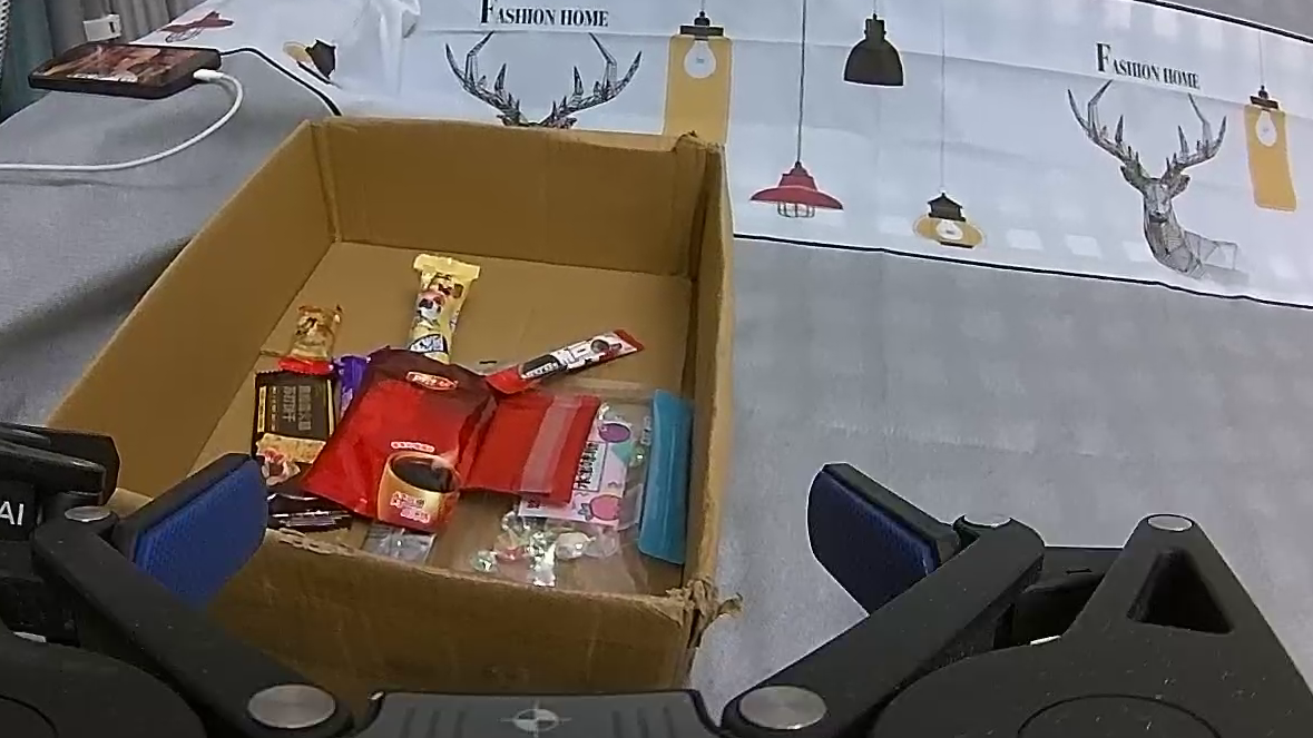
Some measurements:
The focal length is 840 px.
[request] 4.9 cm of clearance, enough for the red pouch @ (x=393, y=456)?
[reply] No.
[request] At what distance from the camera does the brown cardboard box @ (x=586, y=235) appear in centimeters? Just the number.
[reply] 57
